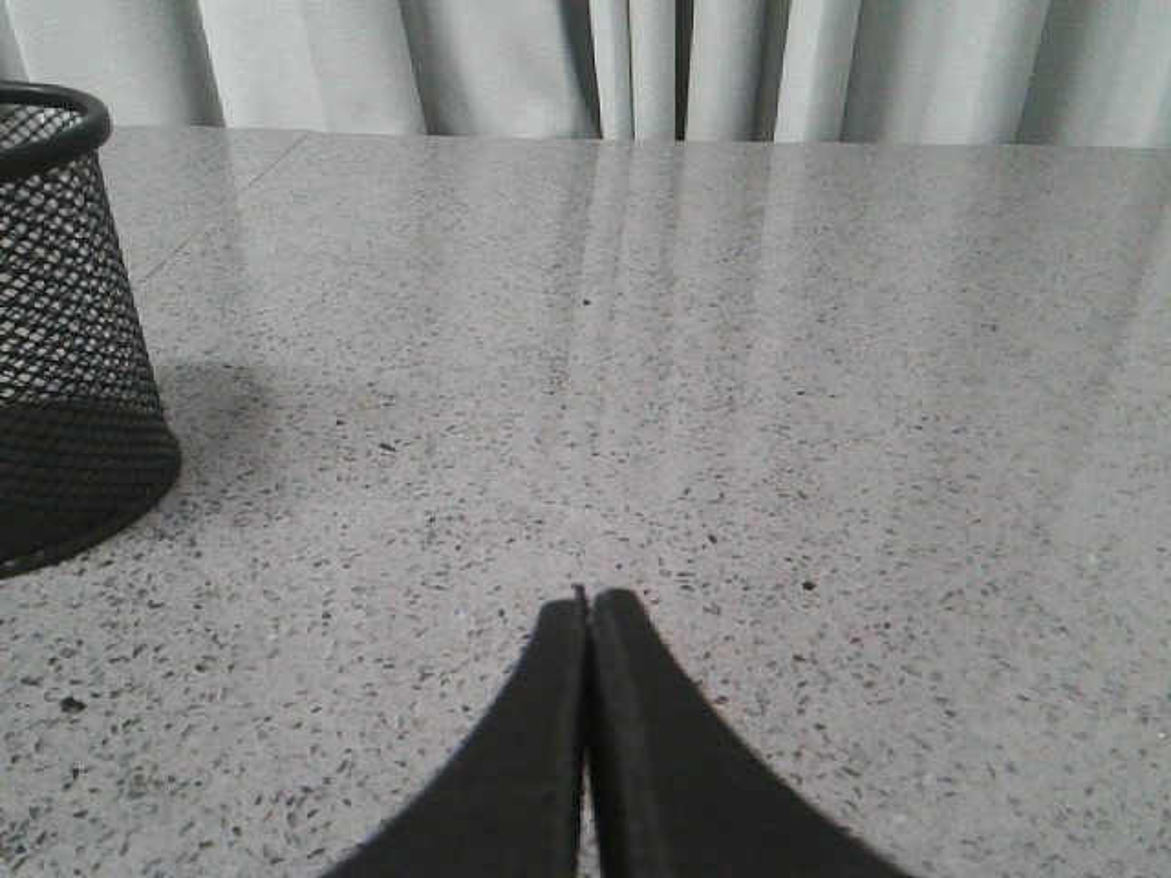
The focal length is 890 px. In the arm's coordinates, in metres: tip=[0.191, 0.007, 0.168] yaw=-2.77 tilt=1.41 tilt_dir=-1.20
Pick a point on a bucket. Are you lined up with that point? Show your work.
Bucket: pixel (63, 321)
Spot straight below the gripper: below the picture
Offset right in the picture ≈ -0.121 m
Offset up in the picture ≈ 0.108 m
Picture right, in the arm's axes = (cos(yaw), sin(yaw)) = (cos(-2.77), sin(-2.77)) = (-0.932, -0.363)
Picture up, in the arm's axes = (-sin(yaw), cos(yaw)) = (0.363, -0.932)
Move = offset right × picture right + offset up × picture up = -0.121 × (-0.932, -0.363) + 0.108 × (0.363, -0.932) = (0.152, -0.057) m
Target = tip + move = (0.191, 0.007) + (0.152, -0.057) = (0.343, -0.050) m
Distance to move = √(0.152² + (-0.057)²) = 0.162 m
Lined up (within 0.02 m)? 0.162 ≥ 0.02, so no
